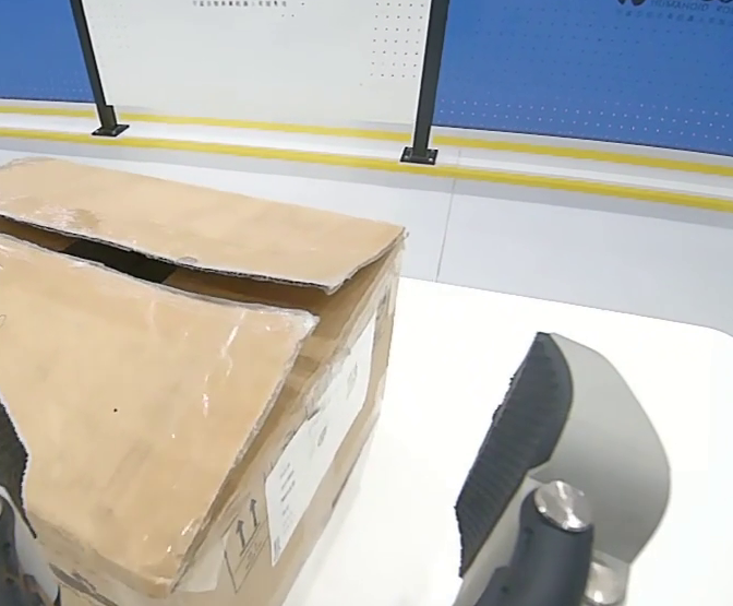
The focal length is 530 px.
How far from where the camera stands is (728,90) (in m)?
1.97

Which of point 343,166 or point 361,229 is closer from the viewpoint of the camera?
point 361,229

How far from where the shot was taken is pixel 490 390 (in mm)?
453

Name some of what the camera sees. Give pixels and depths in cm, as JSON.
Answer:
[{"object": "box", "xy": [82, 351], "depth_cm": 22.0}]

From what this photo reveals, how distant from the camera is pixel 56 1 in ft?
6.69

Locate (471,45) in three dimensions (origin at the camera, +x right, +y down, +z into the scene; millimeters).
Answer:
(382, -931, 2024)

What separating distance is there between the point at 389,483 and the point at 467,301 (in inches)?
8.64

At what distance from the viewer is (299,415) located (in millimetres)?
224

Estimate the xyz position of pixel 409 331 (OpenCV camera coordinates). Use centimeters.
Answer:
(3.7, 3.2, 50.0)

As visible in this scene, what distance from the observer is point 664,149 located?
217.3cm

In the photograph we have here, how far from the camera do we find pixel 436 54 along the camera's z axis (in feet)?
6.73

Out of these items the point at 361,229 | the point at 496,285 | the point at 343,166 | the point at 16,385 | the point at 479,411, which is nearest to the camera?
the point at 16,385

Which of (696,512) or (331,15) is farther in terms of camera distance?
(331,15)

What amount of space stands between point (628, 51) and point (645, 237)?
0.66 metres

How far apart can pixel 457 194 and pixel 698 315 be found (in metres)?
0.84

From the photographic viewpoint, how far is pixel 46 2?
6.697ft

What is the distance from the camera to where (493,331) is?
509 millimetres

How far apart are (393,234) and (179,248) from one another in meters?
0.12
